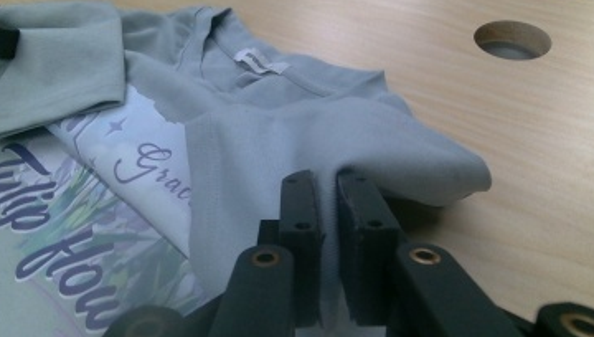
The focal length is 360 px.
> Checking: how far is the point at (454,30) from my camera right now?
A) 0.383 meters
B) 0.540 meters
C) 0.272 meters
C)
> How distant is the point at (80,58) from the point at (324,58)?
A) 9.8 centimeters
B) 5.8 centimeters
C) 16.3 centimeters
C)
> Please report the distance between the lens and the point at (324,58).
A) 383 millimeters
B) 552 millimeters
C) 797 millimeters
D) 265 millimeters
D)
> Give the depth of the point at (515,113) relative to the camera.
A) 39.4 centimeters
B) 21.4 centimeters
B)
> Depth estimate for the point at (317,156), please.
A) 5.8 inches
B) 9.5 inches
A)
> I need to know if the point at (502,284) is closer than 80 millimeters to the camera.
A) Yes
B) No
B)
